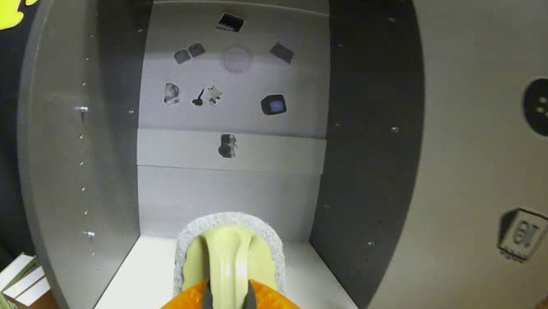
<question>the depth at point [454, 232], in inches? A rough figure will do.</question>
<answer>Looks like 7 inches.</answer>
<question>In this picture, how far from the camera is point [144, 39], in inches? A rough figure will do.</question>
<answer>15 inches, roughly.</answer>
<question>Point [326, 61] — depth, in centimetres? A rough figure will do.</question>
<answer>I'd estimate 45 centimetres.</answer>
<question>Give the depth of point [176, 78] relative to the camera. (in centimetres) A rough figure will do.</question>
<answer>42 centimetres or so.</answer>
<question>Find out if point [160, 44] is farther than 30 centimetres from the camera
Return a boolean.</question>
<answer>True</answer>
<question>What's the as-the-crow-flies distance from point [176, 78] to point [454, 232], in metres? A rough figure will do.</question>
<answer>Approximately 0.45 metres.</answer>
